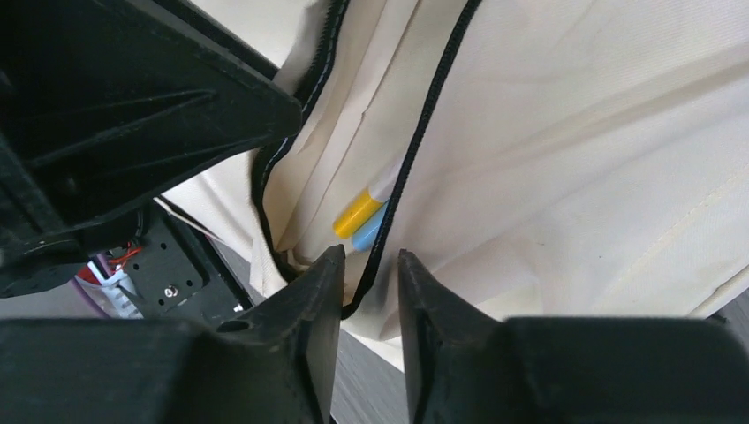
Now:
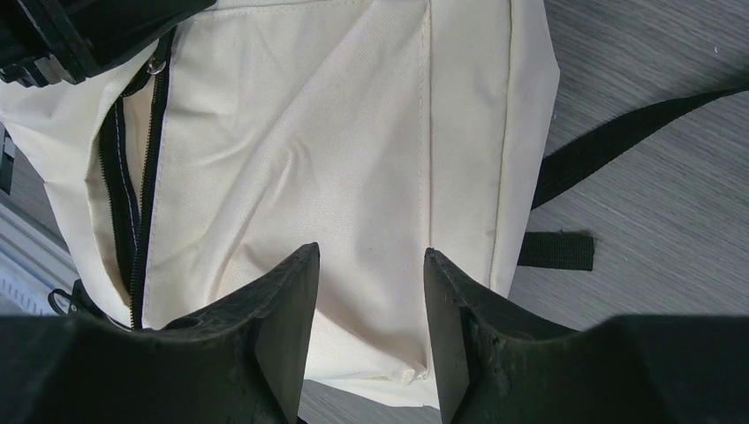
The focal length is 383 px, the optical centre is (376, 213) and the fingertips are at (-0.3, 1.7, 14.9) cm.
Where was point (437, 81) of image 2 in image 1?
out of view
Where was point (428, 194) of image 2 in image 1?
[683, 227]
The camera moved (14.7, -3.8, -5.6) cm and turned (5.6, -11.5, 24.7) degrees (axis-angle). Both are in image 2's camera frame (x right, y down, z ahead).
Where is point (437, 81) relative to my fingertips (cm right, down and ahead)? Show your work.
Match in image 1: out of view, so can't triangulate
Estimated depth ≈ 18.0 cm
Right of the camera = (x - centre x) · depth / focal length = (437 - 376) · 18.0 / 383 = 2.9 cm
Down from the camera = (y - centre y) · depth / focal length = (81 - 213) · 18.0 / 383 = -6.2 cm
Offset = (right, down, depth) - fingertips = (2.9, -6.2, 18.0) - (-0.3, 1.7, 14.9) = (3.2, -7.9, 3.1) cm
Would the fingertips close on that exact spot? no
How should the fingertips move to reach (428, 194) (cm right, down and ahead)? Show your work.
Match in image 1: (683, 227)
Lens distortion: small
Corrected for the turn = (683, 227) rotated by (-5.6, 11.5, -24.7) degrees = (809, 96)
Parallax in x = 809 - 428 = 381 px
Pixels from centre = 809 - 376 = 433 px
Depth = (focal length · move right - pixels from centre · move ahead) / parallax = (383 · 14.7 - 433 · (-5.6)) / 381 = (5630.1 - (-2424.8)) / 381 = 8054.9 / 381 = 21.1 cm
Right of the camera = (x - centre x) · depth / focal length = (428 - 376) · 21.1 / 383 = 2.9 cm
Down from the camera = (y - centre y) · depth / focal length = (194 - 213) · 21.1 / 383 = -1.0 cm
Offset = (right, down, depth) - fingertips = (2.9, -1.0, 21.1) - (-0.3, 1.7, 14.9) = (3.2, -2.7, 6.2) cm
Would the fingertips close on that exact spot? no
